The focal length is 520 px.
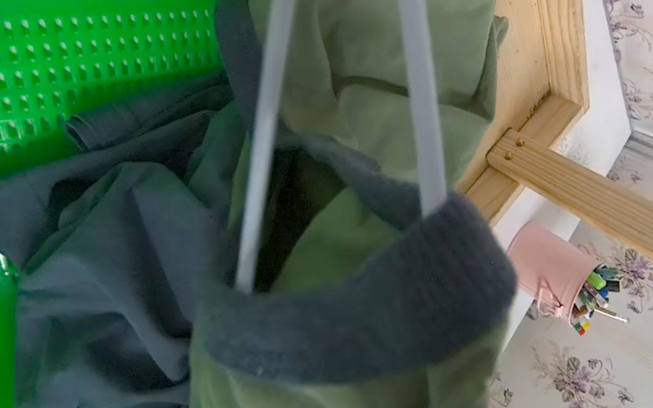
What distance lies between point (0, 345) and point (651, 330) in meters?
0.864

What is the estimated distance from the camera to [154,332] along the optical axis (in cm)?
26.8

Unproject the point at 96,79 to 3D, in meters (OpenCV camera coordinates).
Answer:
(-0.117, -0.065, 0.311)

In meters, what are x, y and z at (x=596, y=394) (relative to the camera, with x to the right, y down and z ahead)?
(0.455, 0.304, 0.824)

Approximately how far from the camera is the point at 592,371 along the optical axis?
0.836 m

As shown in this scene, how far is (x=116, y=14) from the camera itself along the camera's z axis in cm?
30.3

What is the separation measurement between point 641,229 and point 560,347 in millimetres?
508

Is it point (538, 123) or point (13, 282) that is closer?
point (13, 282)

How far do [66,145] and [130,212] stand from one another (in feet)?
0.200

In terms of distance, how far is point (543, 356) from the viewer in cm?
89.4

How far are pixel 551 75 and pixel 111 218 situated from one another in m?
0.485

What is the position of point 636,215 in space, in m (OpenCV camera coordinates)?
(0.297, 0.013, 0.447)

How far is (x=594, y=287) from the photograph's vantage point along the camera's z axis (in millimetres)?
619

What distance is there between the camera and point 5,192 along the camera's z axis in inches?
11.80

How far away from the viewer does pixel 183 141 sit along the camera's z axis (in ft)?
1.022

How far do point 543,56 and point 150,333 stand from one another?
480 mm

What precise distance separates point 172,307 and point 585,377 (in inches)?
31.49

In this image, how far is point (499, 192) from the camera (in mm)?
553

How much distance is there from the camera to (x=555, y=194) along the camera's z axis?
50.4cm
